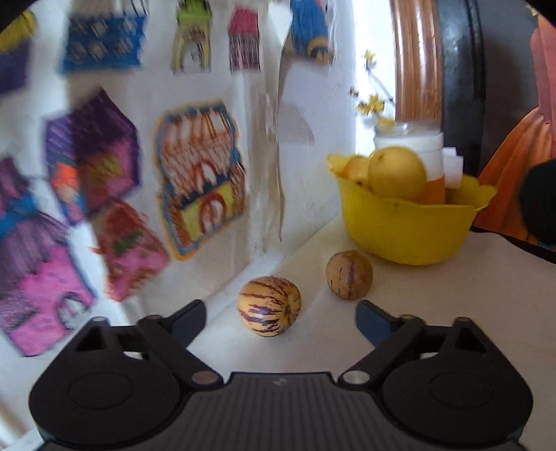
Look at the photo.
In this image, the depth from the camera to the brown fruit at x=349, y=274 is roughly 233 millimetres.
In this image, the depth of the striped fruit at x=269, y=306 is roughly 191 millimetres.
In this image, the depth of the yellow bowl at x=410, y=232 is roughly 233 millimetres.
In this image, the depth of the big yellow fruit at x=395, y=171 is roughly 200 millimetres.
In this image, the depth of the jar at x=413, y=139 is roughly 219 millimetres.
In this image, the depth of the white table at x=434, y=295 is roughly 235 millimetres.
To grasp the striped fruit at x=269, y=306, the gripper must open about 53 millimetres.
